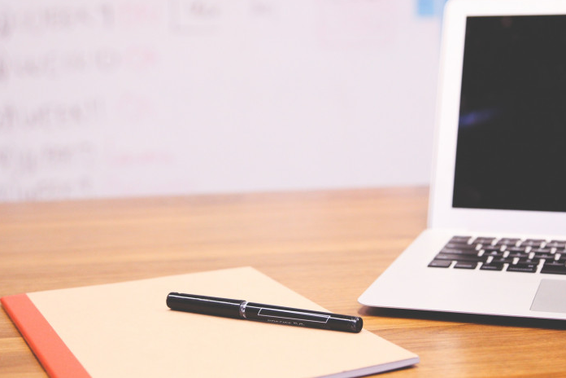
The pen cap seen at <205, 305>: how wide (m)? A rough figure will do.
approx. 0.01 m
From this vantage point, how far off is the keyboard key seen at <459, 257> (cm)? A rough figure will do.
approx. 80 cm
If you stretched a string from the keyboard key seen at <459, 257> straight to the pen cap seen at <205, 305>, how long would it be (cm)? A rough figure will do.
approx. 19 cm
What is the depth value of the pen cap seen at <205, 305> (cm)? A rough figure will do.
approx. 70 cm
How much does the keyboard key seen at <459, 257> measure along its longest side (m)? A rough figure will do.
approx. 0.03 m
